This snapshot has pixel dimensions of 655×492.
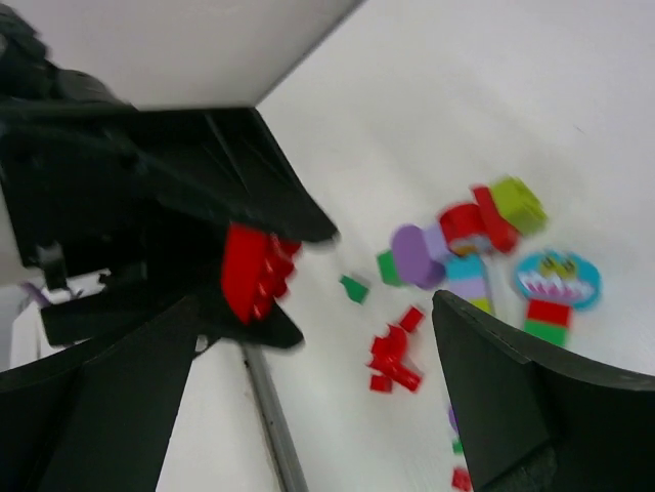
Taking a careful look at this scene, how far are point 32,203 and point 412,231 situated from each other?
316 mm

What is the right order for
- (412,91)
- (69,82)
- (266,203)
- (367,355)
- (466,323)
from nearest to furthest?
1. (466,323)
2. (266,203)
3. (69,82)
4. (367,355)
5. (412,91)

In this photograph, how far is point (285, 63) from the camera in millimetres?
738

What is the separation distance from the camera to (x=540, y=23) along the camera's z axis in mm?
441

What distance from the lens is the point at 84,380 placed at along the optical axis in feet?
0.261

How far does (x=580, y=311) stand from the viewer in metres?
0.337

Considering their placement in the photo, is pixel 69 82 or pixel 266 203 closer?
pixel 266 203

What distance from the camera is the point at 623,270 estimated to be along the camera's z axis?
0.329 metres

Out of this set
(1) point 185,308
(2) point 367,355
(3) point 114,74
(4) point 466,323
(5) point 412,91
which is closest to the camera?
(4) point 466,323

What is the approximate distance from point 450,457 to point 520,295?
15.7cm

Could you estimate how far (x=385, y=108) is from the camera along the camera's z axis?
20.76 inches

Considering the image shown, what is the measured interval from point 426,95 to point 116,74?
48.5 centimetres

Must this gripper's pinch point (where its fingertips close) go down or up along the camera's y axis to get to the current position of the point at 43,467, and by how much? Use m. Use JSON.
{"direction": "down", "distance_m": 0.018}

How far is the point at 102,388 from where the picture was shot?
8.6cm

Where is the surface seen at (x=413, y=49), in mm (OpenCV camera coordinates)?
(112, -263, 532)

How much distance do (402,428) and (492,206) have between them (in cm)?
22.4

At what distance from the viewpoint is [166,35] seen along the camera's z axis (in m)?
0.621

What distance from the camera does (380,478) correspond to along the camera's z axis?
0.384 m

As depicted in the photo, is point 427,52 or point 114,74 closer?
point 427,52

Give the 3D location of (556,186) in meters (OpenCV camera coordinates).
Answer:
(0.214, -0.059, 0.379)

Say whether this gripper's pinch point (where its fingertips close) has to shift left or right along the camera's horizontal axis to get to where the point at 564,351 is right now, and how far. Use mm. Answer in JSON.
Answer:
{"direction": "right", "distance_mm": 57}

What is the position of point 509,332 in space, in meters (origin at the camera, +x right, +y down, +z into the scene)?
(0.044, 0.021, 0.099)

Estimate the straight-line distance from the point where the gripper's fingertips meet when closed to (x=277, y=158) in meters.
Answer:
0.070

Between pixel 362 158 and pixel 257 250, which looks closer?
pixel 257 250

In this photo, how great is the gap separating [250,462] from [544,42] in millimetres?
573

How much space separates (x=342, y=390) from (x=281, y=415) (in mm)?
86

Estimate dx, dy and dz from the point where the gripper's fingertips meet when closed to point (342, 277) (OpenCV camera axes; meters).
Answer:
(0.020, 0.013, 0.313)
